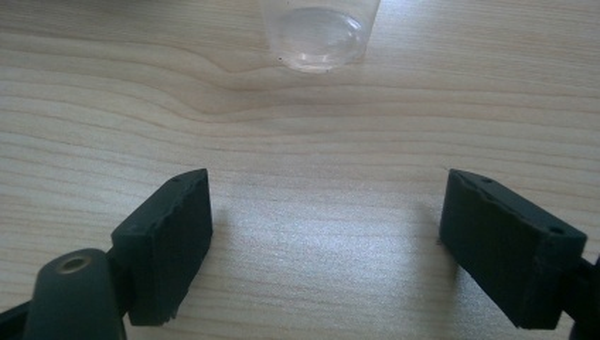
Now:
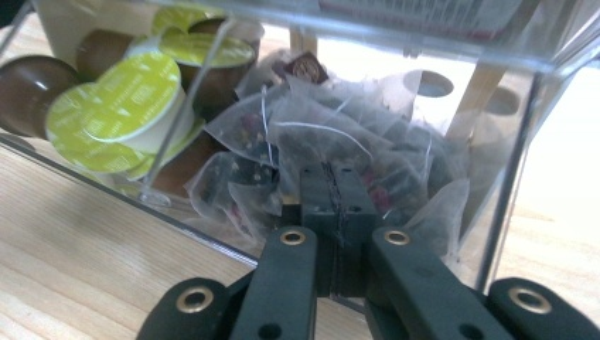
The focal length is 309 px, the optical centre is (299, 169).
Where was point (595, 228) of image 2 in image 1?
out of view
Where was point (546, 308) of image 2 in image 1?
on the gripper
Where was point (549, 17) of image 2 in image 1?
out of view
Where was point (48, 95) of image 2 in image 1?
out of view
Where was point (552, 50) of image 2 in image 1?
out of view
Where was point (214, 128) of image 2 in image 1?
out of view
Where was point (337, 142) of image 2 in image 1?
out of view
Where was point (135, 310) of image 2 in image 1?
out of view
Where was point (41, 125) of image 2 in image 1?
out of view
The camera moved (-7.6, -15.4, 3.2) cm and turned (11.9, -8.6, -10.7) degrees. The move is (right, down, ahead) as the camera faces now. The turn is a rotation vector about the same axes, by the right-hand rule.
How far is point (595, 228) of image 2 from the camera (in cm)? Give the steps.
Match in image 1: out of view, so can't triangulate
Estimated depth ≈ 20.0 cm
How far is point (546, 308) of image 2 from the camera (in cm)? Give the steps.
Match in image 1: it moves with the camera, so can't triangulate
Estimated depth ≈ 5.3 cm
